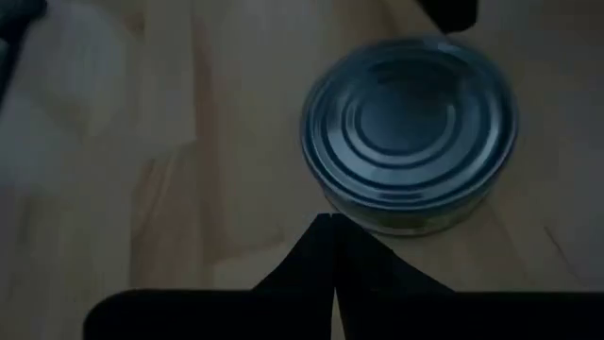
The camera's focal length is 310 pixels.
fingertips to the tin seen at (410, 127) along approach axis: 2 centimetres
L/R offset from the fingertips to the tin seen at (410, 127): Right 3 centimetres
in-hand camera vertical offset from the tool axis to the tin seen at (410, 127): Up 3 centimetres
